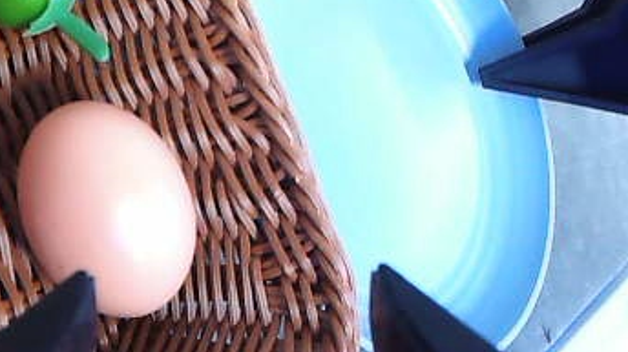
Does a 67 mm opening suffice to grasp the egg across its width?
Yep

depth from camera for the egg
No need to be exact.
209 mm

